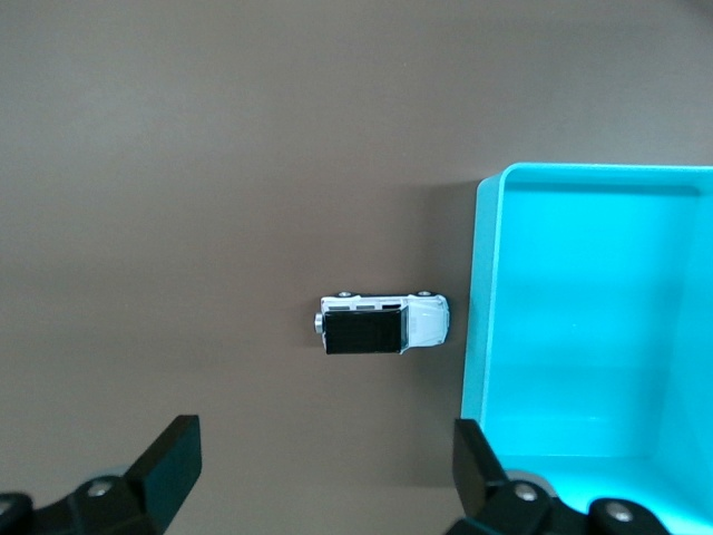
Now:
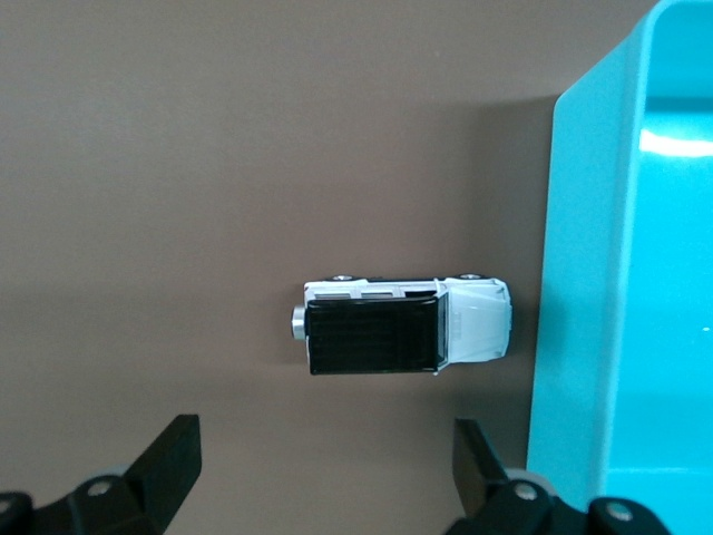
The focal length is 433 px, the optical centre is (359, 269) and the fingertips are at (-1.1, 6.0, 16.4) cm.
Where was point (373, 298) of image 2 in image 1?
[363, 310]
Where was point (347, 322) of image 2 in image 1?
[348, 324]
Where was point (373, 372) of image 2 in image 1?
[363, 353]
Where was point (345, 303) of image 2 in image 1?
[347, 313]
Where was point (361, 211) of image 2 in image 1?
[355, 251]
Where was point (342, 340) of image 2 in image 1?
[345, 334]
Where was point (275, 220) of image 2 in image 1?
[301, 257]
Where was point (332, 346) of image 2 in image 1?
[339, 338]
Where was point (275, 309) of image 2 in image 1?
[302, 313]
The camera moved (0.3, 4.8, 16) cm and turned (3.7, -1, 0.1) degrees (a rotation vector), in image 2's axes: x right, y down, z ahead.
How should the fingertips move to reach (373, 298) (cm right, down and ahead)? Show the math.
Same point in image 1: (363, 310)
Lens distortion: small
Without the rotation = (363, 310) rotated by (-3.7, 1, -0.1) degrees = (371, 338)
Parallax in y = 338 - 298 = 40 px
Pixels from centre = 338 - 269 = 69 px
Depth = (focal length × move down - pixels from centre × move ahead) / parallax = (433 × 4.8 - 69 × 16) / 40 = (2078.4 - 1104) / 40 = 974.4 / 40 = 24.4 cm
Right of the camera = (x - centre x) × depth / focal length = (373 - 359) × 24.4 / 433 = 0.8 cm
Down from the camera = (y - centre y) × depth / focal length = (298 - 269) × 24.4 / 433 = 1.6 cm
From the fingertips = (right, down, depth) - fingertips = (0.8, 1.6, 24.4) - (-1.1, 6.0, 16.4) = (1.9, -4.4, 8.0) cm
Between the fingers? no
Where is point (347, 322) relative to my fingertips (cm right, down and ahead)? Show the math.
Same point in image 1: (348, 324)
Lens distortion: small
Without the rotation = (348, 324) rotated by (-3.7, 1, -0.1) degrees = (356, 353)
Parallax in y = 353 - 322 = 31 px
Pixels from centre = 353 - 269 = 84 px
Depth = (focal length × move down - pixels from centre × move ahead) / parallax = (433 × 4.8 - 84 × 16) / 31 = (2078.4 - 1344) / 31 = 734.4 / 31 = 23.7 cm
Right of the camera = (x - centre x) × depth / focal length = (347 - 359) × 23.7 / 433 = -0.7 cm
Down from the camera = (y - centre y) × depth / focal length = (322 - 269) × 23.7 / 433 = 2.9 cm
From the fingertips = (right, down, depth) - fingertips = (-0.7, 2.9, 23.7) - (-1.1, 6.0, 16.4) = (0.4, -3.1, 7.3) cm
Between the fingers? no
